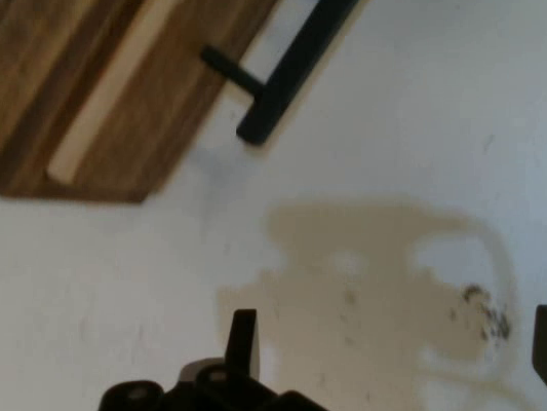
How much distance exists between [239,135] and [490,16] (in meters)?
0.165

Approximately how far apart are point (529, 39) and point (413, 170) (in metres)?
0.099

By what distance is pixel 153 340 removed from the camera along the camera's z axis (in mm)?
427

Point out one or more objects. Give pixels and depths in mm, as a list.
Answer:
- box (84, 73): 297 mm

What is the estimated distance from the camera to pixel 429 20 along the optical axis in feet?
1.242

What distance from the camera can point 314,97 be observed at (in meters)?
0.398

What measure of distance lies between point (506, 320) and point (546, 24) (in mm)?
173

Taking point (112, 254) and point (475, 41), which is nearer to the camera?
point (475, 41)

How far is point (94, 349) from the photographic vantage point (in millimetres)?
439

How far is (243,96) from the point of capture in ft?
1.348

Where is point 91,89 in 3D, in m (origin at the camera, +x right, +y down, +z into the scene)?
(-0.087, -0.056, 0.302)

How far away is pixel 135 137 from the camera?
0.344 metres

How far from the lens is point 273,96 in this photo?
1.098ft

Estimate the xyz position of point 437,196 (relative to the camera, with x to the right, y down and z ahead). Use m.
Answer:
(0.100, -0.005, 0.377)

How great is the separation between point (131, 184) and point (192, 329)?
0.364 ft

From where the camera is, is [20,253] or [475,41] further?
[20,253]

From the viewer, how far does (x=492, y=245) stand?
368 mm

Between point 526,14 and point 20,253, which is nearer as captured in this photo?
point 526,14
